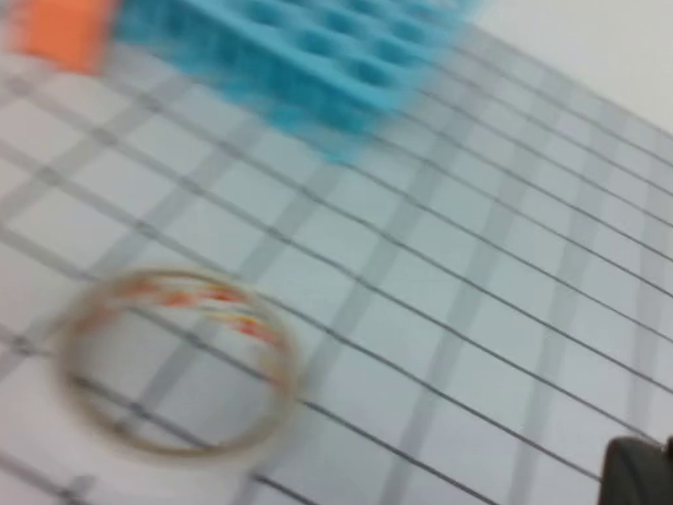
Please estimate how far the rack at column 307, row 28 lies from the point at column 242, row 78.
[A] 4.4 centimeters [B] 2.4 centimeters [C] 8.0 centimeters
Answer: [A]
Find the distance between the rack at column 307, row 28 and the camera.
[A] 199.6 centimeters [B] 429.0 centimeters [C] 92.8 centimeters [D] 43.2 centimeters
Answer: [D]
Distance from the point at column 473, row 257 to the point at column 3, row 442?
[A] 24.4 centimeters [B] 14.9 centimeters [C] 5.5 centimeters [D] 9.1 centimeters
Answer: [A]
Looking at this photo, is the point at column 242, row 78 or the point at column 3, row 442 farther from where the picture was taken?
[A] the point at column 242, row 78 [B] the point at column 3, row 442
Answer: [A]
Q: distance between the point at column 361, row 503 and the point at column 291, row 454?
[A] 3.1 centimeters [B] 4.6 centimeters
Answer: [A]
